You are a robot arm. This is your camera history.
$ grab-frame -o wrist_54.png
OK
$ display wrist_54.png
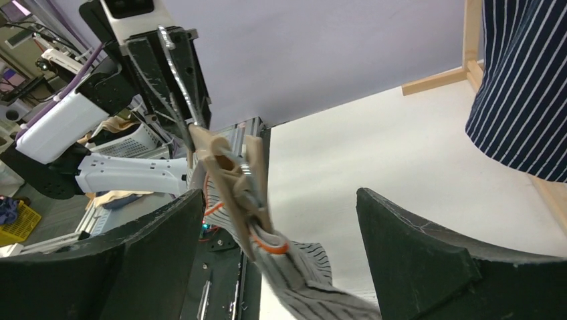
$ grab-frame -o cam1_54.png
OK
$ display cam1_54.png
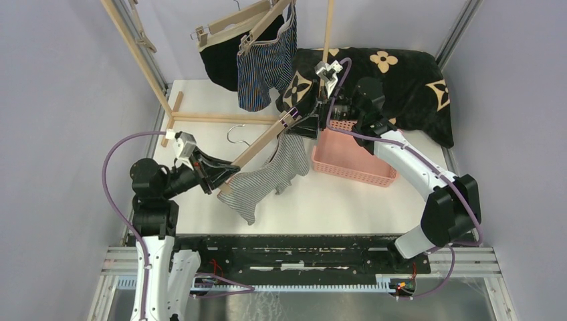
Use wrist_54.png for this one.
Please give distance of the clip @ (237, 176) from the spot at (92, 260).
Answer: Approximately 6.1 cm
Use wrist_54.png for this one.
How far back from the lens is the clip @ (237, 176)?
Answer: Approximately 11.7 cm
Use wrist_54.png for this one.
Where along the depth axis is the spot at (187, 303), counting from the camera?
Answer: Approximately 52.8 cm
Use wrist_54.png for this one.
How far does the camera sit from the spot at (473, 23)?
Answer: Approximately 53.0 cm
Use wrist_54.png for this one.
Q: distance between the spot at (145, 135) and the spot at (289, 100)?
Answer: Approximately 46.7 cm
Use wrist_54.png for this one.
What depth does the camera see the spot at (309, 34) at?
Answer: Approximately 67.4 cm
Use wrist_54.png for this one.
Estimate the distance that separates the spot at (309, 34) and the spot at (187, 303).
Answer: Approximately 62.4 cm
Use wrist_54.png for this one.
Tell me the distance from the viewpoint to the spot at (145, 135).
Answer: Approximately 90.1 cm
